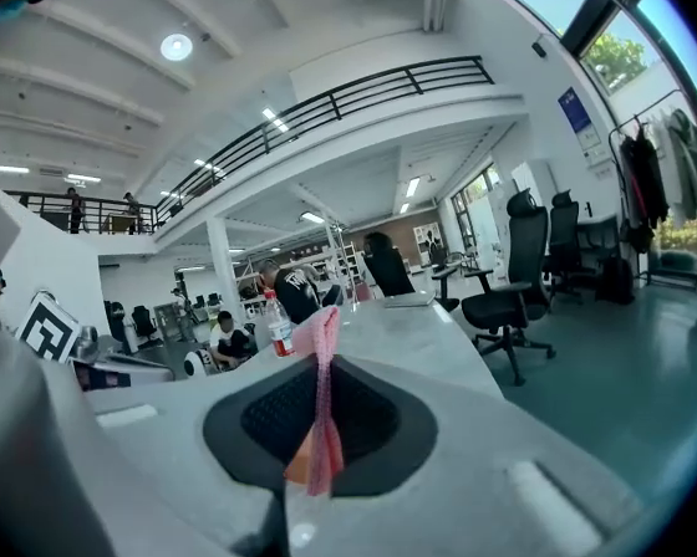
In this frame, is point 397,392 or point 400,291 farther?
point 400,291

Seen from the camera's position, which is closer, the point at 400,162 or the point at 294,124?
the point at 294,124

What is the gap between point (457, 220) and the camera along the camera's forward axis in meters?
4.692

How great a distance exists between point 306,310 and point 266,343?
1.405ft

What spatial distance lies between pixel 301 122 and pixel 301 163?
87.5 cm

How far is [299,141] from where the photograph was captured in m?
2.176

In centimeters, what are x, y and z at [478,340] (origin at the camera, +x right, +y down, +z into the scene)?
(114.2, 55.1, 147.8)

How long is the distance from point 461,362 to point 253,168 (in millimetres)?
3203

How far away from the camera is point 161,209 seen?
3.125 meters

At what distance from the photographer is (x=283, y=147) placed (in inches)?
87.83

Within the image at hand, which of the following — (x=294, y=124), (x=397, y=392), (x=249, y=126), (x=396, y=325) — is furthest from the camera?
(x=249, y=126)

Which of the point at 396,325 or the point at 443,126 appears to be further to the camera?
the point at 443,126

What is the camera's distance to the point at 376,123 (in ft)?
6.576

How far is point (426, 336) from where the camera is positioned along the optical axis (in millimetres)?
525

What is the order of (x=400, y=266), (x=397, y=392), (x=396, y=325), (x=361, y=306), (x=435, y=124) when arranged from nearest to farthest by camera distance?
(x=397, y=392) → (x=396, y=325) → (x=361, y=306) → (x=400, y=266) → (x=435, y=124)

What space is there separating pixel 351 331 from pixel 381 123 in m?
2.598

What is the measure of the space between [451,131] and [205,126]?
4.469 meters

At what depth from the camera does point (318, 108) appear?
89.17 inches

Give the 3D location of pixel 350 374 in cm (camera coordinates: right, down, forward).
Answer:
(0.2, 4.7, 8.8)

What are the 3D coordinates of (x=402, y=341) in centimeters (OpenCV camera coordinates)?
(15.9, 18.4, 53.7)

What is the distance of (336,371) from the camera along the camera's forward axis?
0.098 m

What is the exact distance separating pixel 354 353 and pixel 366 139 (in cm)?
254.4

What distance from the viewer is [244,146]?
8.360 ft
